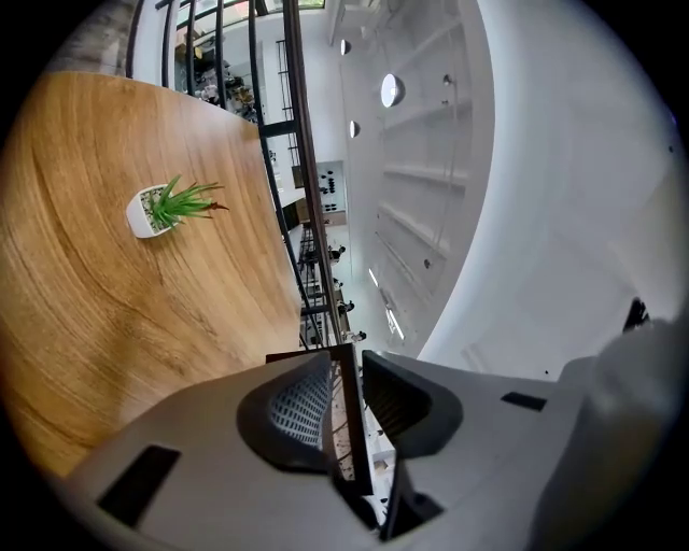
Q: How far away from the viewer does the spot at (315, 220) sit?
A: 87.9 cm
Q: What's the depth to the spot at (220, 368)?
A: 22.7 cm
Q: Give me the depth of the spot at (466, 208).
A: 109.2 cm
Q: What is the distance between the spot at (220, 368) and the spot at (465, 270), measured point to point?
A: 176.1 cm
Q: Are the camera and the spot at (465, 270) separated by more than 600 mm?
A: yes
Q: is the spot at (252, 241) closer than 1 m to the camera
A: yes
